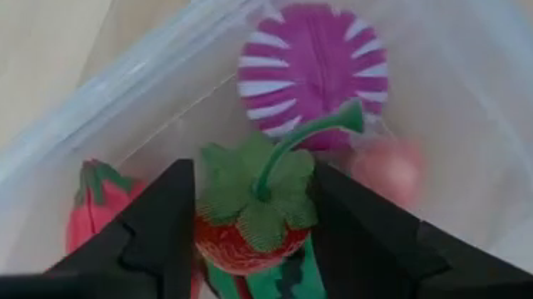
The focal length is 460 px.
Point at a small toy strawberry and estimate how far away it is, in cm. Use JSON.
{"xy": [257, 218], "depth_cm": 10.0}
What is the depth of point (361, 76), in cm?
15.3
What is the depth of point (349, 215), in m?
0.078
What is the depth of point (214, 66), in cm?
19.6
